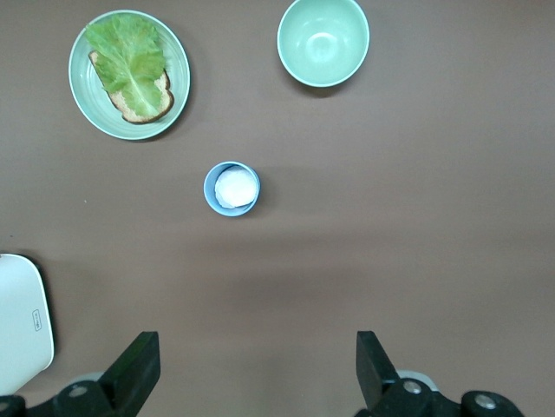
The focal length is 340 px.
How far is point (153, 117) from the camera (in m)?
0.549
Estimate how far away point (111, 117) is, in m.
0.563
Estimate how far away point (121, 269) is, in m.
0.617
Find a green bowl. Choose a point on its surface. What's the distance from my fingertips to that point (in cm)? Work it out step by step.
Where the fingertips would meet: pixel (259, 339), depth ≈ 16.4 cm
Green bowl: pixel (323, 34), depth ≈ 52.8 cm
Forward = object depth - fingertip depth = 52.8 - 16.4 = 36.4 cm
Right of the fingertips ≈ 7.8 cm
Down from the fingertips ≈ -34.3 cm
Straight-line distance = sqrt(forward^2 + right^2 + down^2) = sqrt(36.4^2 + 7.8^2 + (-34.3)^2) = 50.6 cm
